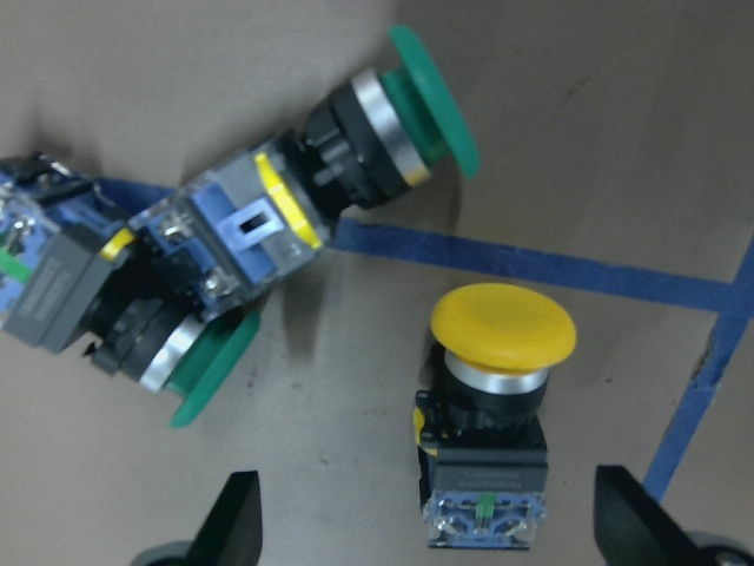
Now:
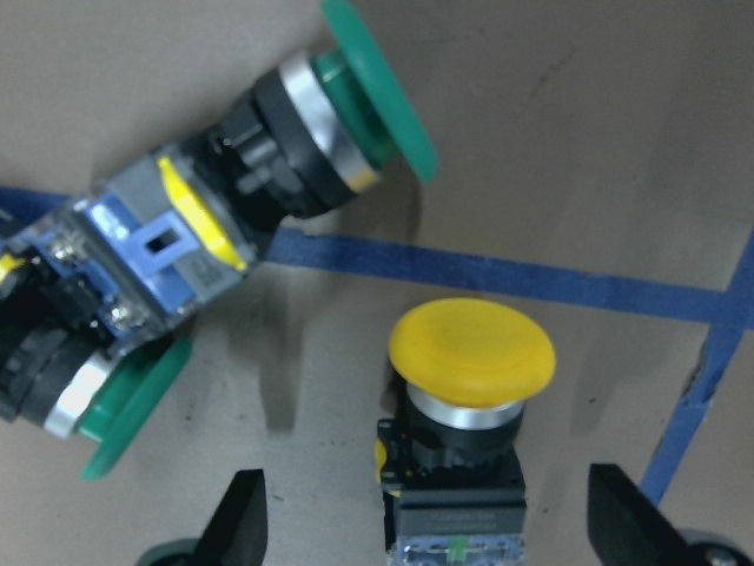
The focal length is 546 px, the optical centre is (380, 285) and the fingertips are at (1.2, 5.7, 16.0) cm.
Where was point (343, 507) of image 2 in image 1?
[381, 472]
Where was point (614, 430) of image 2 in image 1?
[628, 409]
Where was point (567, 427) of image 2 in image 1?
[585, 403]
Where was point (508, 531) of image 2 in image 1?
[531, 489]
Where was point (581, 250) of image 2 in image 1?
[601, 243]
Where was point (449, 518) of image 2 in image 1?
[479, 475]
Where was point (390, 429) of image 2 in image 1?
[427, 399]
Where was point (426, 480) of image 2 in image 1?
[461, 439]
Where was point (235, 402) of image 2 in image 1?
[291, 372]
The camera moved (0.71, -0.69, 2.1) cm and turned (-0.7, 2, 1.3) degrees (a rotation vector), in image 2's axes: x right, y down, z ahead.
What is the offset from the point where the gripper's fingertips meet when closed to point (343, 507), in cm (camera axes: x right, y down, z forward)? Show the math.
Match in image 1: (381, 472)
Lens distortion: small
Corrected for the turn = (381, 472) rotated by (0.7, -2, -1.3) degrees = (366, 465)
Shift in y = 465 - 507 = -42 px
Pixels from centre = 465 - 285 = 180 px
Depth = (focal length * move down - pixels from centre * move ahead) / shift = (546 * (-0.69) - 180 * 2.1) / (-42) = (-376.74 - 378) / (-42) = -754.74 / (-42) = 18.0 cm
Right of the camera = (x - centre x) * depth / focal length = (343 - 380) * 18.0 / 546 = -1.2 cm
Down from the camera = (y - centre y) * depth / focal length = (507 - 285) * 18.0 / 546 = 7.3 cm
From the fingertips = (right, down, depth) - fingertips = (-1.2, 7.3, 18.0) - (1.2, 5.7, 16.0) = (-2.4, 1.6, 2.0) cm
Between the fingers? no
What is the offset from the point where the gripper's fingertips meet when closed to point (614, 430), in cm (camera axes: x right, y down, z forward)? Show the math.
Match in image 1: (628, 409)
Lens distortion: small
Corrected for the turn = (628, 409) rotated by (0.7, -2, -1.3) degrees = (607, 395)
Shift in y = 395 - 430 = -35 px
Pixels from centre = 395 - 285 = 110 px
Depth = (focal length * move down - pixels from centre * move ahead) / shift = (546 * (-0.69) - 110 * 2.1) / (-35) = (-376.74 - 231) / (-35) = -607.74 / (-35) = 17.4 cm
Right of the camera = (x - centre x) * depth / focal length = (614 - 380) * 17.4 / 546 = 7.5 cm
Down from the camera = (y - centre y) * depth / focal length = (430 - 285) * 17.4 / 546 = 4.6 cm
From the fingertips = (right, down, depth) - fingertips = (7.5, 4.6, 17.4) - (1.2, 5.7, 16.0) = (6.3, -1.1, 1.4) cm
Between the fingers? no
